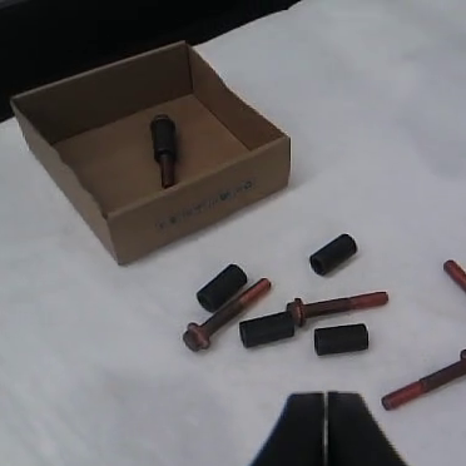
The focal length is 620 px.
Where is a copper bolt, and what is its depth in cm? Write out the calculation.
Location: (197, 337)
Endpoints: (187, 346), (253, 284)
Span in the image = sqrt((253 - 187)^2 + (346 - 284)^2) = 91 px
Actual span ≈ 6.3 cm
Distance from the camera = focal length * actual span / span in the image = 620 * 6.3 / 91 = 42.9 cm
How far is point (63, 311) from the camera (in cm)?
41.5
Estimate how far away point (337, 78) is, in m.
0.595
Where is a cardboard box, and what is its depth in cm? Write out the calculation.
Location: (85, 122)
Endpoints: (59, 185), (242, 100)
Span in the image = sqrt((242 - 59)^2 + (185 - 100)^2) = 202 px
Actual span ≈ 15.5 cm
Distance from the camera = focal length * actual span / span in the image = 620 * 15.5 / 202 = 47.6 cm
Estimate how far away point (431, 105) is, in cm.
58.0
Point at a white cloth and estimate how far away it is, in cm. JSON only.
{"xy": [80, 439], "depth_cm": 36.3}
